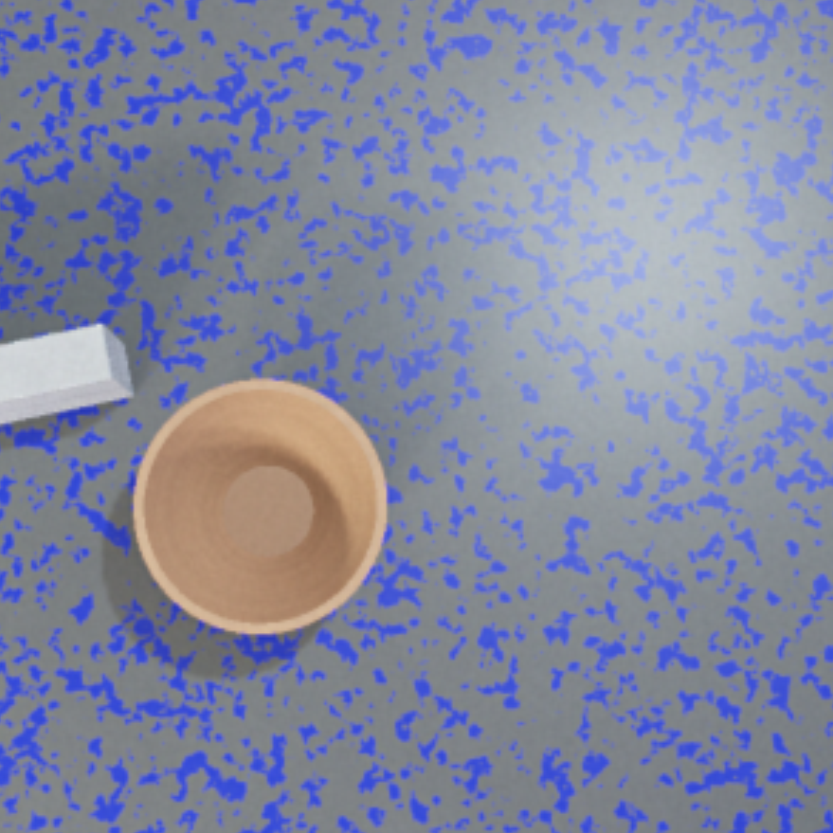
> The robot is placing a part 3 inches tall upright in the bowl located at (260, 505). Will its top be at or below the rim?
No
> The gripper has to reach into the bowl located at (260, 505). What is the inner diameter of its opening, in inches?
4
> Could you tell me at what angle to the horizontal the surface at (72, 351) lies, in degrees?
0
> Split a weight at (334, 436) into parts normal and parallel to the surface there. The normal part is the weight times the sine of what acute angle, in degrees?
26
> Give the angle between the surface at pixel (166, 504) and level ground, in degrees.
64
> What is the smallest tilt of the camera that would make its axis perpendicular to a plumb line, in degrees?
83
